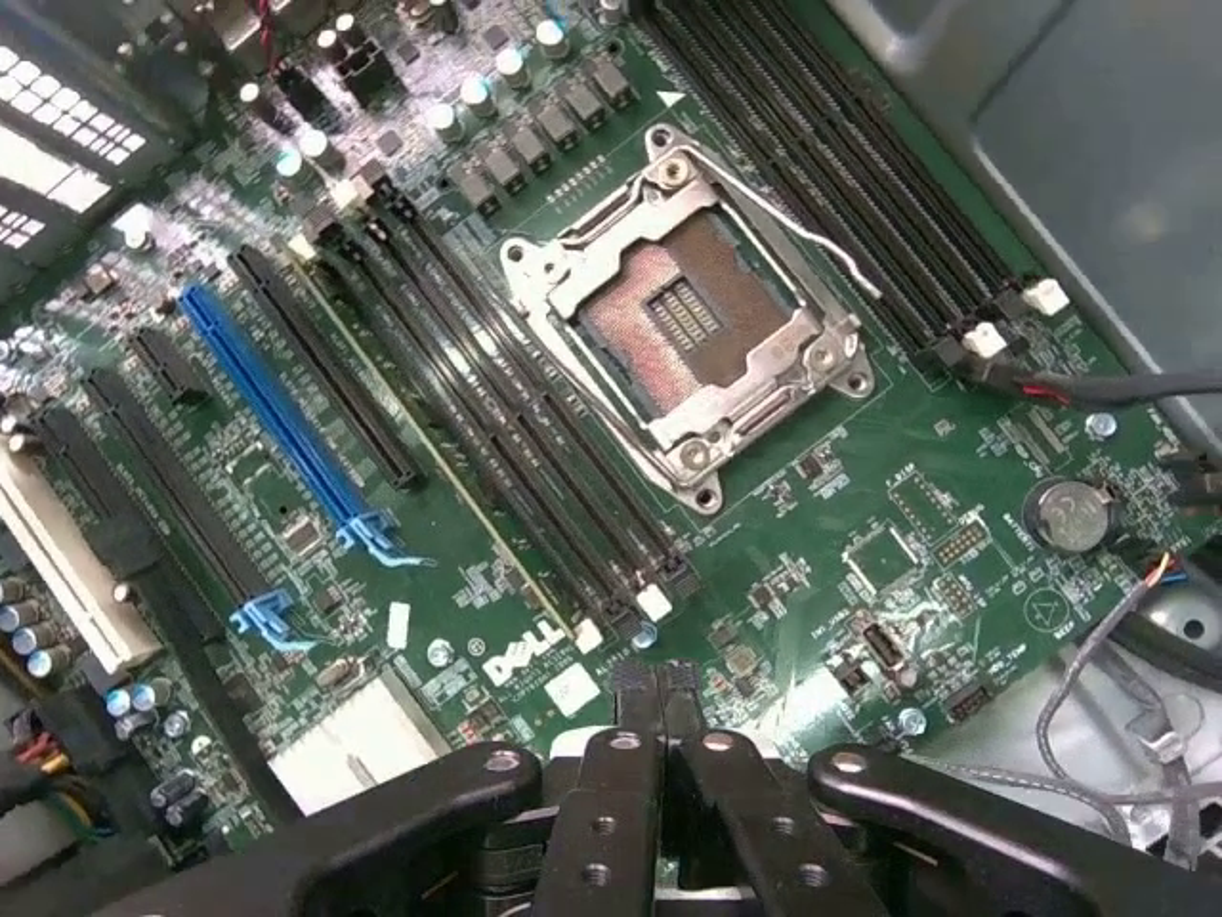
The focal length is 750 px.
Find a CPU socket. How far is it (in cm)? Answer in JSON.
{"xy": [676, 304], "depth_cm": 22.4}
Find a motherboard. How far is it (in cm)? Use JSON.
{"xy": [524, 339], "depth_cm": 22.9}
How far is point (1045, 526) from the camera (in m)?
0.210
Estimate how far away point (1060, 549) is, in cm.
21.2
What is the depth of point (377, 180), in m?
0.216
